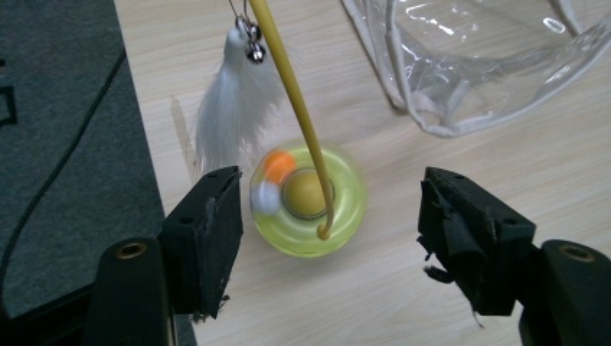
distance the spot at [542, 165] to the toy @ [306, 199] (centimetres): 25.8
